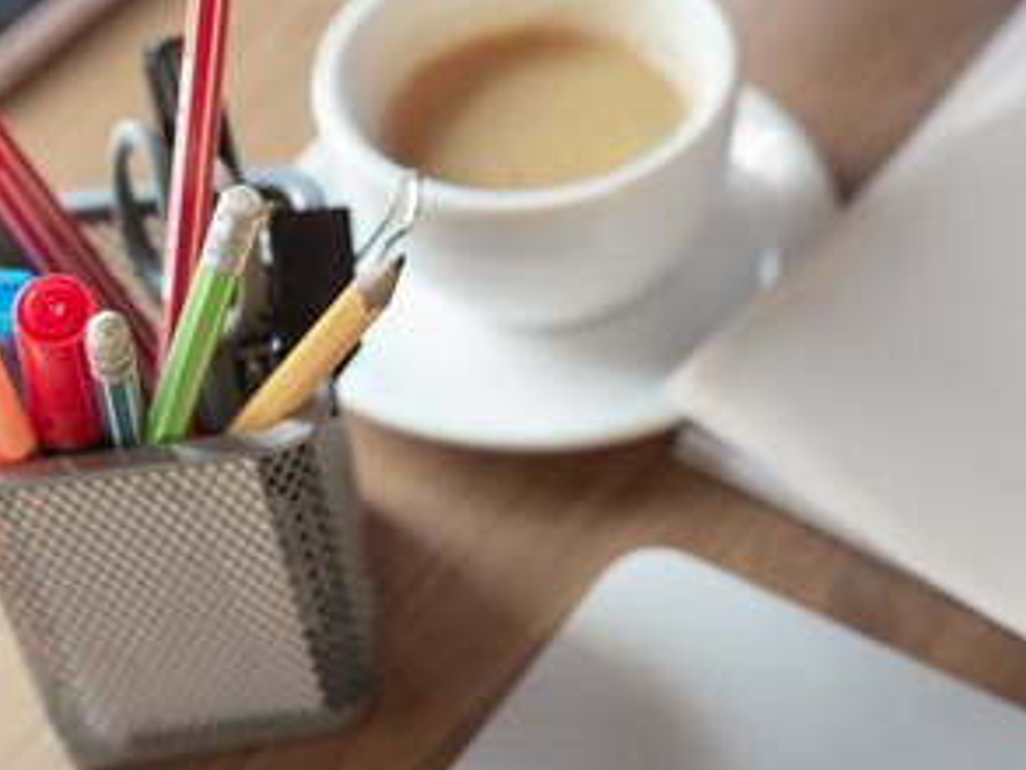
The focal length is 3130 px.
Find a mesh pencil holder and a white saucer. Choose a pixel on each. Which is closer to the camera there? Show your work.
Mesh pencil holder: pixel (180, 586), depth ≈ 59.8 cm
White saucer: pixel (597, 355), depth ≈ 69.1 cm
Compare the depths: 59.8 < 69.1
Closer to the camera: mesh pencil holder
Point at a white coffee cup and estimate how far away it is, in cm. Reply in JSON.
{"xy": [558, 218], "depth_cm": 65.2}
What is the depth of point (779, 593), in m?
0.650
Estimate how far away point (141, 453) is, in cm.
57.6
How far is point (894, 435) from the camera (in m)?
0.668
